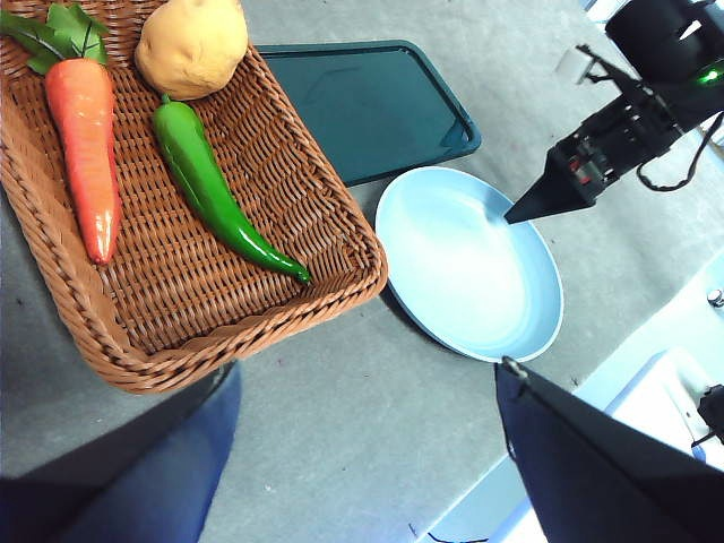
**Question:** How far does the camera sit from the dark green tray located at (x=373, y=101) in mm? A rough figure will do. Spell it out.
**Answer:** Five hundred thirty millimetres

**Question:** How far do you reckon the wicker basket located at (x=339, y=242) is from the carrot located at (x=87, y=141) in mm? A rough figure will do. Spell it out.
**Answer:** One hundred seventy millimetres

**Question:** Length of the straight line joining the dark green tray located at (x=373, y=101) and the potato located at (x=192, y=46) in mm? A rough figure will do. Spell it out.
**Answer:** Two hundred seventeen millimetres

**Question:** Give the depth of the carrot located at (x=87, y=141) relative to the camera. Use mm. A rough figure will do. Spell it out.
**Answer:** Three hundred seventeen millimetres

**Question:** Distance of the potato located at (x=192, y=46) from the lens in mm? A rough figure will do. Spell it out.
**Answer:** Three hundred fifty-five millimetres

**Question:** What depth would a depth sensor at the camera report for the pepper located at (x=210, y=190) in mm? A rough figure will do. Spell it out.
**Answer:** Three hundred forty-nine millimetres

